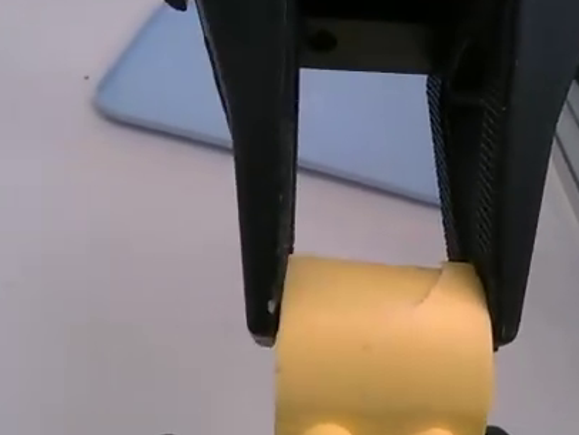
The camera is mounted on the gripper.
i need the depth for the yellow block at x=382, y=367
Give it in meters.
about 0.079 m

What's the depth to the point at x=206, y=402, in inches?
about 12.6 in

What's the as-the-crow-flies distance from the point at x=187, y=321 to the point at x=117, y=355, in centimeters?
about 4.9 cm

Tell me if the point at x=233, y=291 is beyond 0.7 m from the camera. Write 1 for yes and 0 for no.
0

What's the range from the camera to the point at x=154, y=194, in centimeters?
about 44.2 cm

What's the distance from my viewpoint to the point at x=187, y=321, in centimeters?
about 36.1 cm

